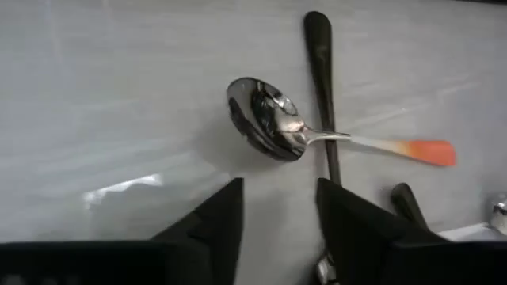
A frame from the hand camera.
**Could you estimate how far the black-handled spoon at x=322, y=79 is from the fingertips of the gripper, in millimetres? Answer in JSON.**
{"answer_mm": 71}

**Gripper needs to face the orange-tipped spoon at x=276, y=126. What's the shift across and up/down, in millimetres? Answer in JSON. Positive means right and down.**
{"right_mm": -3, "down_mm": -30}

